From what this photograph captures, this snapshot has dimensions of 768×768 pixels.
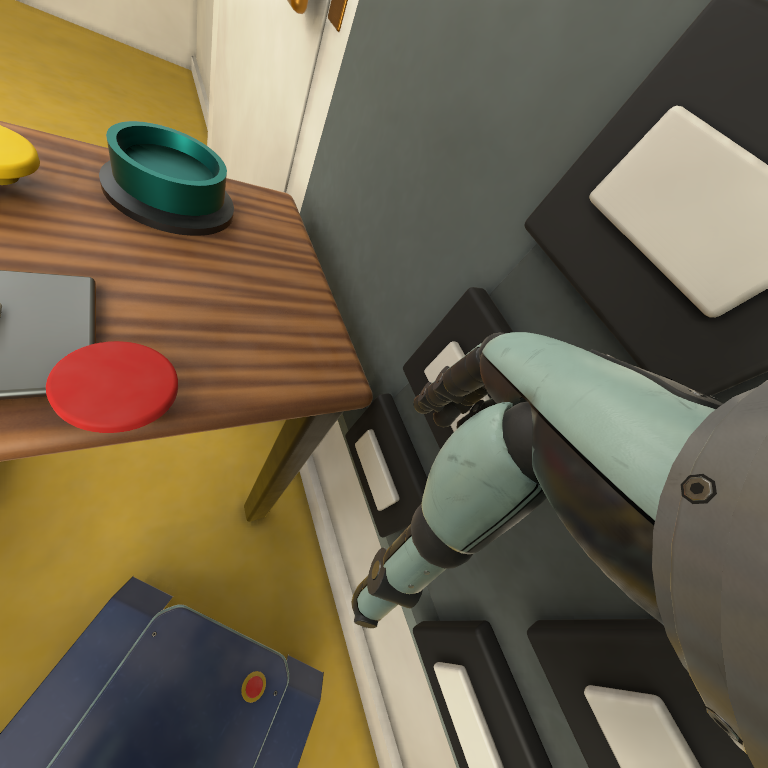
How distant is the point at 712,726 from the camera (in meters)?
0.196

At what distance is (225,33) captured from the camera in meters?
1.155

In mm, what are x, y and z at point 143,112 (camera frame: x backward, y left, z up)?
(-1882, 1399, 1579)

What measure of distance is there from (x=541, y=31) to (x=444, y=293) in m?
0.229

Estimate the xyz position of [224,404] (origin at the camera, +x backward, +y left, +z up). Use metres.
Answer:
(-0.362, 0.179, -0.023)

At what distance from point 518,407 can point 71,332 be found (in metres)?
0.421

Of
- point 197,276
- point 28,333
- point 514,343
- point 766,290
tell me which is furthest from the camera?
point 197,276

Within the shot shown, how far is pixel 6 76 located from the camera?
5.094 ft

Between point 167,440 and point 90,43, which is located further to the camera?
point 90,43

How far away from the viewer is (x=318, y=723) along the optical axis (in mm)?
826

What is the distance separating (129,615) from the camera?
2.263 ft

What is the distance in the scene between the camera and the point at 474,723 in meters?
0.348

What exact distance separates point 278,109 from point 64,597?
4.149ft

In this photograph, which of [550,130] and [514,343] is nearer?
[514,343]

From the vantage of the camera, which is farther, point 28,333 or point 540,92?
point 28,333

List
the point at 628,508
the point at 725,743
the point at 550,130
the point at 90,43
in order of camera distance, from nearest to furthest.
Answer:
1. the point at 628,508
2. the point at 725,743
3. the point at 550,130
4. the point at 90,43

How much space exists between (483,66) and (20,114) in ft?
7.463

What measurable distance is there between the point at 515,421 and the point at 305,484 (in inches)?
44.37

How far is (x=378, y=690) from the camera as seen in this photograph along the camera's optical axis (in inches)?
33.24

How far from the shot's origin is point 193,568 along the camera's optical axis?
34.68 inches

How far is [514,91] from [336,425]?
797 mm

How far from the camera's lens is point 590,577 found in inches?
10.62

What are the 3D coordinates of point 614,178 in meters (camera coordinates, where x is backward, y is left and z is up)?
(-0.205, -0.146, 0.130)
